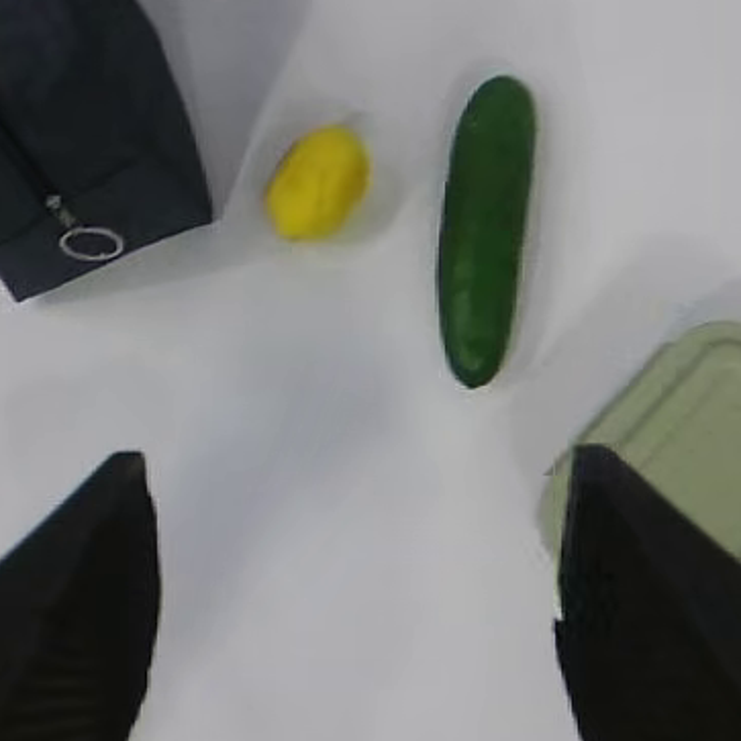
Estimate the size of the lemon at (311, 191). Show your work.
Actual size ≈ 6.7 cm
Edge pixels: (279, 235), (356, 134)
Apparent size = √((356 − 279)² + (235 − 134)²) = 127 px
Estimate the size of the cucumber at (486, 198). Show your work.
Actual size ≈ 16.6 cm
Edge pixels: (465, 383), (501, 77)
Apparent size = √((501 − 465)² + (383 − 77)²) = 308 px
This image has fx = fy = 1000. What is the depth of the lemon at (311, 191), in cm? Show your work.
Distance from the camera = focal length × actual size ÷ apparent size = 1000 × 6.7 ÷ 127 = 52.8 cm
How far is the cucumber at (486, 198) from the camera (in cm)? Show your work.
Distance from the camera = focal length × actual size ÷ apparent size = 1000 × 16.6 ÷ 308 = 53.9 cm
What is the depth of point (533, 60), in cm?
57.3
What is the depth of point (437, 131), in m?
0.566
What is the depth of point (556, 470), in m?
0.487
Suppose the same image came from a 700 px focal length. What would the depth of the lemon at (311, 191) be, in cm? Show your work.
Distance from the camera = focal length × actual size ÷ apparent size = 700 × 6.7 ÷ 127 = 36.9 cm
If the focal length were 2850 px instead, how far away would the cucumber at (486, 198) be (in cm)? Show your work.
Distance from the camera = focal length × actual size ÷ apparent size = 2850 × 16.6 ÷ 308 = 153.6 cm
